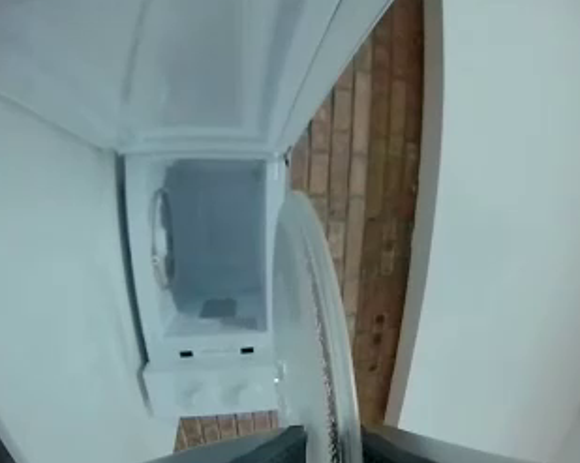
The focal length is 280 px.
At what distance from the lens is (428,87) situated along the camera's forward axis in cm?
74.5

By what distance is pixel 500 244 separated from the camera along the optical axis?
30.22 inches

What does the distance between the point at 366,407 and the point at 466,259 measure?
673mm

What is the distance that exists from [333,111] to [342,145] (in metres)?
0.10

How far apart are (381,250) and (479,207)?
324mm

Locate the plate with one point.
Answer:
(323, 405)

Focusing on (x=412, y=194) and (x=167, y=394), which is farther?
(x=412, y=194)

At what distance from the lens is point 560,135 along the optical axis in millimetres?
755

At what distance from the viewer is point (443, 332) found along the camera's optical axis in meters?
0.78

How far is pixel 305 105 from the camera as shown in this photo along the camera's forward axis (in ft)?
0.85

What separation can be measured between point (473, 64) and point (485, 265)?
1.978 ft

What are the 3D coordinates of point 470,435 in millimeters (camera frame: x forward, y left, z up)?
(910, -807, -896)

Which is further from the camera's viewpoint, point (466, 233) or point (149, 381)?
point (466, 233)

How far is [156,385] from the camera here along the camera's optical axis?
1.370ft

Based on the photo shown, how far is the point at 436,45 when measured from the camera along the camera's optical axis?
0.70m

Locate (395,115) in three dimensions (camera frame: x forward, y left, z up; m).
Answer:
(0.814, -0.308, 0.360)

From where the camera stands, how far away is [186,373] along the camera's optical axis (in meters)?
0.42
